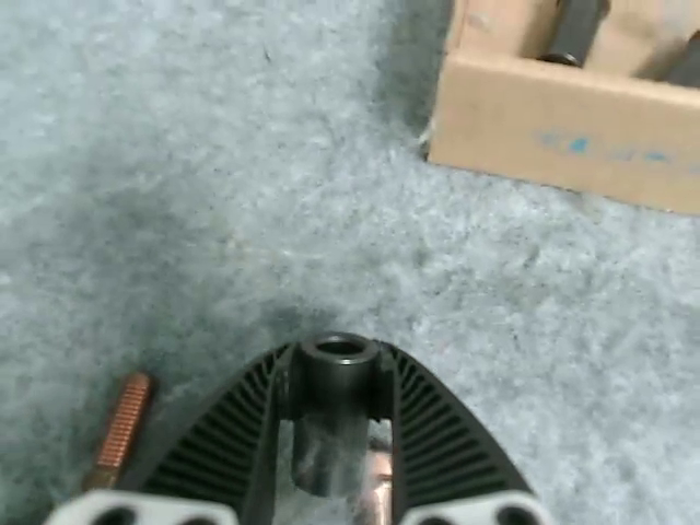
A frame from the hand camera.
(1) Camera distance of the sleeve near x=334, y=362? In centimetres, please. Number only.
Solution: 11.0
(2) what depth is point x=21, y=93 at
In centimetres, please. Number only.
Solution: 20.1
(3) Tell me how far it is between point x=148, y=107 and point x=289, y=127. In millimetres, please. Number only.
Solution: 58
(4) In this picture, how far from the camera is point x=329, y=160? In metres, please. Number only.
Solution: 0.184
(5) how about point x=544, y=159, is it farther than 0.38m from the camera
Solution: Nope
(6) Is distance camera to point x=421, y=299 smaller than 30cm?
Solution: Yep
